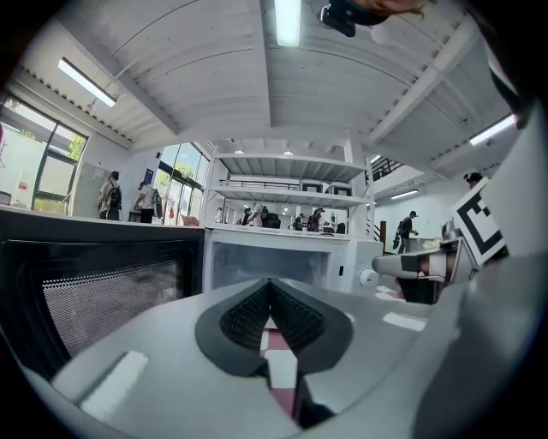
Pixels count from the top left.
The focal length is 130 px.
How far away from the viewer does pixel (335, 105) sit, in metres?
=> 1.519 m
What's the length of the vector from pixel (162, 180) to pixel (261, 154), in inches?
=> 153.0 in
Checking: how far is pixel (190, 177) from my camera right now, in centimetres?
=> 421.5 cm
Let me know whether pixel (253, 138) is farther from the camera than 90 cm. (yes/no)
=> yes
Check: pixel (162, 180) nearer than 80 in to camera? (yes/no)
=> no
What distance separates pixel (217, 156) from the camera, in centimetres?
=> 147.2 cm
